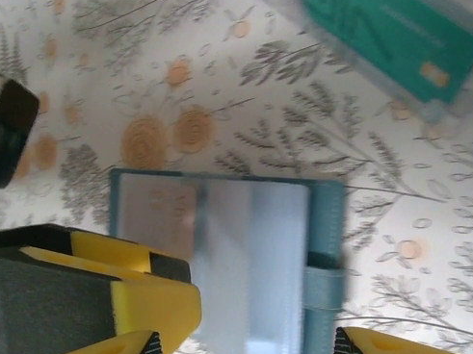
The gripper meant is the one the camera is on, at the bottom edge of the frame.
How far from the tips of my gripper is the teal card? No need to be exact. 13cm
